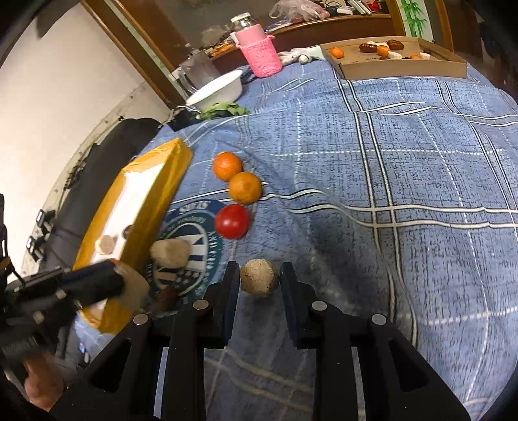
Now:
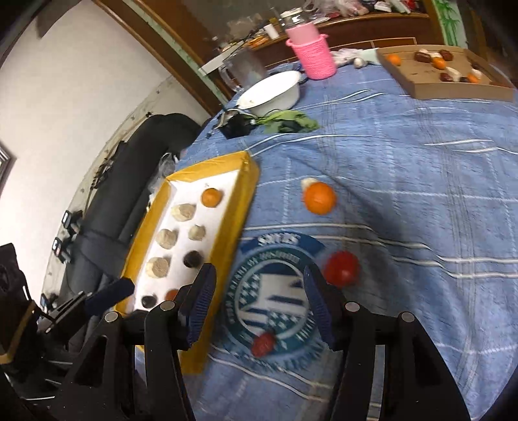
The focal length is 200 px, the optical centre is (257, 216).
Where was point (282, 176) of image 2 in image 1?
[208, 156]
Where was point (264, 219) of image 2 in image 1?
[187, 193]
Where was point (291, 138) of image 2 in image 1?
[216, 123]
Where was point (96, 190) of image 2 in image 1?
[69, 190]
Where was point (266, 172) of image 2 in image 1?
[198, 156]
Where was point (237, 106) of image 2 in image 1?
[185, 103]
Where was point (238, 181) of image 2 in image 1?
[168, 162]
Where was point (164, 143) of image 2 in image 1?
[133, 146]
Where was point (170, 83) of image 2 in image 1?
[143, 88]
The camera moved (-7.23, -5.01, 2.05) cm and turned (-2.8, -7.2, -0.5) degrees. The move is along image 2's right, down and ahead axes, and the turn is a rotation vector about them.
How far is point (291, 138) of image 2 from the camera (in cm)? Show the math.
In image 1: (216, 123)
Lens distortion: too large to triangulate
Depth by eye ≈ 25.3 cm
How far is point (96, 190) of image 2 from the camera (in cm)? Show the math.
In image 1: (69, 190)
Lens distortion: too large to triangulate
Depth by eye ≈ 87.3 cm
